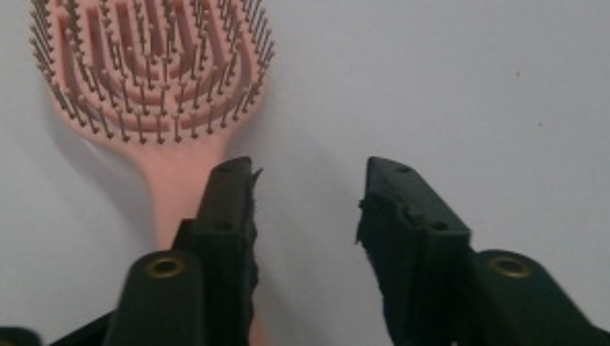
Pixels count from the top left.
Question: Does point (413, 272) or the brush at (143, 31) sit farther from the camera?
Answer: the brush at (143, 31)

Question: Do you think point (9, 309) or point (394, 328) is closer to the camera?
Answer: point (394, 328)

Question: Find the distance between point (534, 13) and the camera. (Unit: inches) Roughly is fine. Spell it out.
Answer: eight inches

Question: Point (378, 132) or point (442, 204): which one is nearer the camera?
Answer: point (442, 204)

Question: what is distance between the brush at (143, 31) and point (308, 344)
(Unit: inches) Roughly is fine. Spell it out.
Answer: four inches

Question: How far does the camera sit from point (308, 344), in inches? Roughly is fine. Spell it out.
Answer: five inches

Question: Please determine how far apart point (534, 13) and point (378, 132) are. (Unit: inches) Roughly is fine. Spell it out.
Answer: four inches

